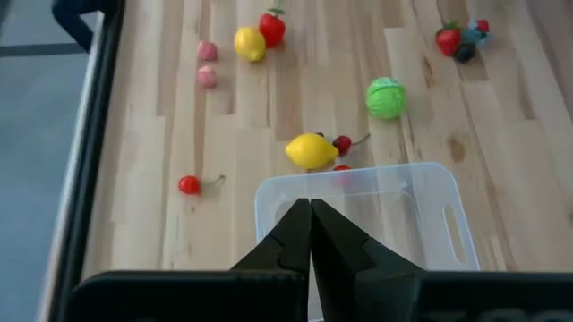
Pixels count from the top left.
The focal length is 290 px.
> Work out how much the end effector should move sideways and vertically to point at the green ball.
right by 4.2 inches and up by 0.5 inches
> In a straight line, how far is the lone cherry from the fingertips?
about 10.8 inches
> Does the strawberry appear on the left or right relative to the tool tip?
left
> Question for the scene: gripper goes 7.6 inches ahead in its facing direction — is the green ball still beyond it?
yes
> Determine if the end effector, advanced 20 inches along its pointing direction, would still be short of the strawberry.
no
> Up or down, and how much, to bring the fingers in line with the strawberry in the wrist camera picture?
up by 3.8 inches
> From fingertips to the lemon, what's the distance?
about 9.1 inches
